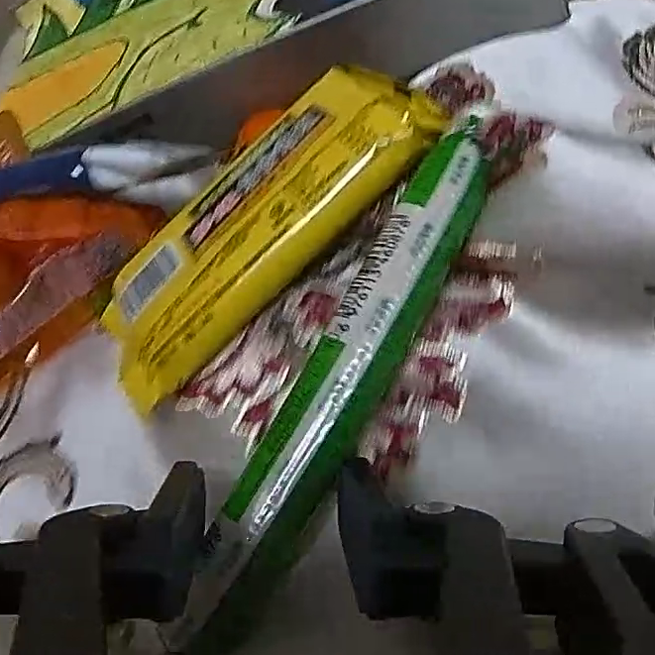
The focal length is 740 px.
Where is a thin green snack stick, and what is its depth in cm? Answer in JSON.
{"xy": [260, 533], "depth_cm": 13.4}
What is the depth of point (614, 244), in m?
0.156
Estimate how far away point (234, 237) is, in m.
0.191
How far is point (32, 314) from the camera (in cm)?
22.6
